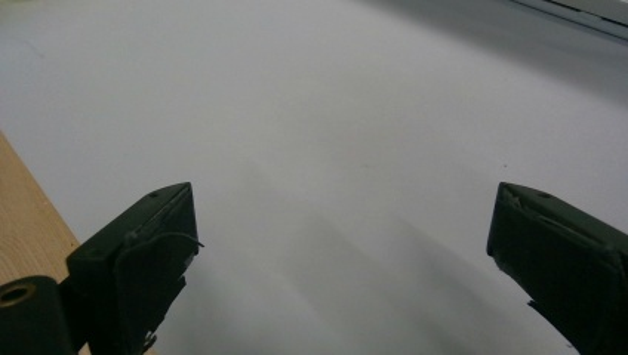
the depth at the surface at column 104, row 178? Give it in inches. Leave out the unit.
6.4

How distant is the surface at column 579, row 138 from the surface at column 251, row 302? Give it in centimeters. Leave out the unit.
15.7

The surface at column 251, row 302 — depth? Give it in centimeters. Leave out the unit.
12.6

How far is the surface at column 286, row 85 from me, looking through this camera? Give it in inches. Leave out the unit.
6.9

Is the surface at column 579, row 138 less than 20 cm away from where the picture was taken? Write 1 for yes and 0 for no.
1

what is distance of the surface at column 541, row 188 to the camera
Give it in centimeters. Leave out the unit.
13.3

